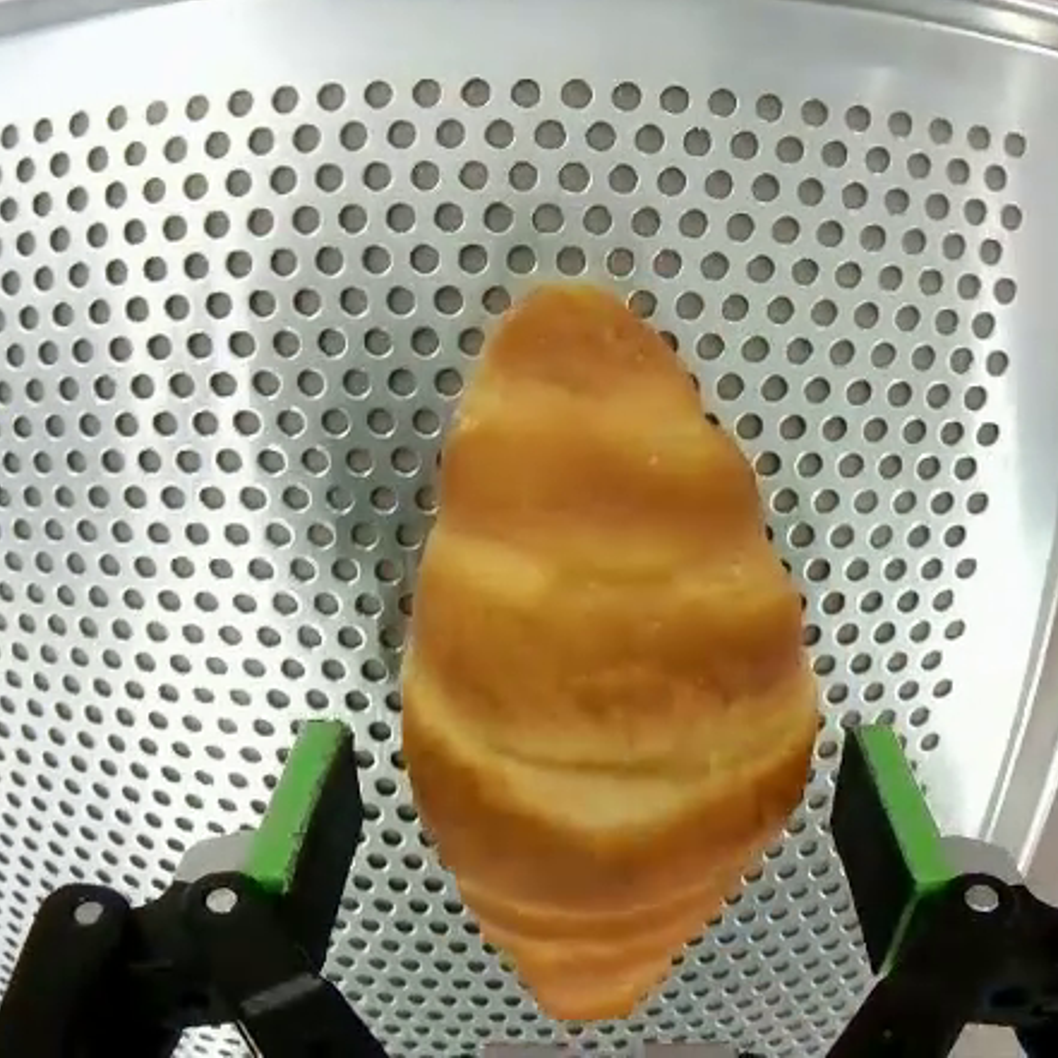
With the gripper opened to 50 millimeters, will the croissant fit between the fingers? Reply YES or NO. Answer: NO.
